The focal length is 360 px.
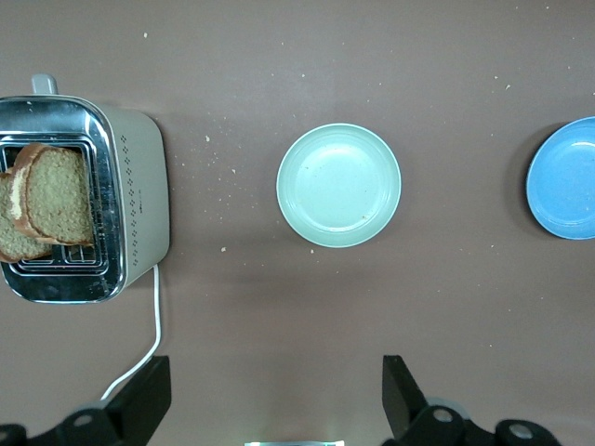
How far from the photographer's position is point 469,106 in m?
0.572

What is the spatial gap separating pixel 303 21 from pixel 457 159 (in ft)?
1.073

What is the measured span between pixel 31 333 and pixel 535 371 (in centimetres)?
93.7

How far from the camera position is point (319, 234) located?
603mm

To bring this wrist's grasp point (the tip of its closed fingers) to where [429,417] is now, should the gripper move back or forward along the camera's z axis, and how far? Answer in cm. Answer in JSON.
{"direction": "back", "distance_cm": 6.1}

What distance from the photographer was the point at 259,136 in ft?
1.899

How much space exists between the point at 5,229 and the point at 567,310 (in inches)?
33.92

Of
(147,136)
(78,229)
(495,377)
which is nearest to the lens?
(78,229)

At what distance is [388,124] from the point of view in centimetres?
57.7

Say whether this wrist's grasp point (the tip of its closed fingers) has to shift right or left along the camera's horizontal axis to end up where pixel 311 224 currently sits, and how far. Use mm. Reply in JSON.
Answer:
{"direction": "right", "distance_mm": 29}

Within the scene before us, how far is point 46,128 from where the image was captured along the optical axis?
400 millimetres

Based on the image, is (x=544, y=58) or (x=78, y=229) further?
(x=544, y=58)

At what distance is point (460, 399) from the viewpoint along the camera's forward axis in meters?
0.685

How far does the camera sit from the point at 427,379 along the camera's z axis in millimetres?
676

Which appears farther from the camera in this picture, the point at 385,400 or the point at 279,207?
the point at 279,207

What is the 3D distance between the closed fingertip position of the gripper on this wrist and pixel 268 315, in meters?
0.492

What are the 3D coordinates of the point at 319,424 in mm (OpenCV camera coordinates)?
(36, 383, 694)

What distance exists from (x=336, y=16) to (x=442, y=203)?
1.117ft

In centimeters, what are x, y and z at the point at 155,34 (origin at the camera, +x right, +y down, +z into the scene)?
(-22.1, -29.4, 54.5)

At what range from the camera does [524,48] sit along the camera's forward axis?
0.555m

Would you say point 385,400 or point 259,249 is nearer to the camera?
point 385,400

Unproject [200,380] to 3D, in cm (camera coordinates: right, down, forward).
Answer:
(-18.8, 28.8, 67.2)

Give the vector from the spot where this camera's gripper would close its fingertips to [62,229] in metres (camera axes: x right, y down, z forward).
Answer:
(-0.256, -0.060, 0.236)

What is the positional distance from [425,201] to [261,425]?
52.2 centimetres

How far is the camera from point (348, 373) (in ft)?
2.201

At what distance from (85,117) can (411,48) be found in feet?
1.526

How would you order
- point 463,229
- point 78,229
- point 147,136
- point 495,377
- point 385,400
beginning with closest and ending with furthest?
point 385,400
point 78,229
point 147,136
point 463,229
point 495,377
